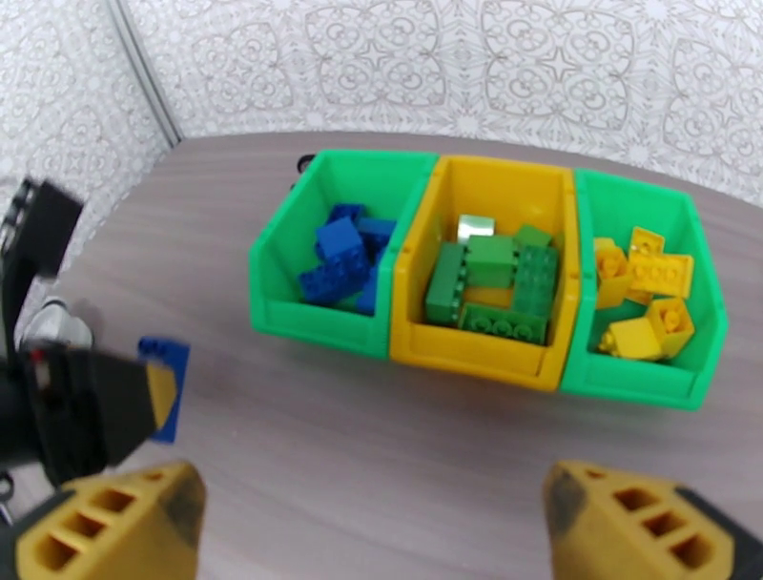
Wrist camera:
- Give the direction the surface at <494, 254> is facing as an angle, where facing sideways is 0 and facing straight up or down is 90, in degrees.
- 88 degrees
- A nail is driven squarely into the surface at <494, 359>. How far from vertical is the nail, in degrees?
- 42 degrees
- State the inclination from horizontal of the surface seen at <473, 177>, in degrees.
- 87 degrees
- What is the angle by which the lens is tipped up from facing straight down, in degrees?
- 39 degrees
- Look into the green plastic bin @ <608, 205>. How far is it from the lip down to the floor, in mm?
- 77 millimetres
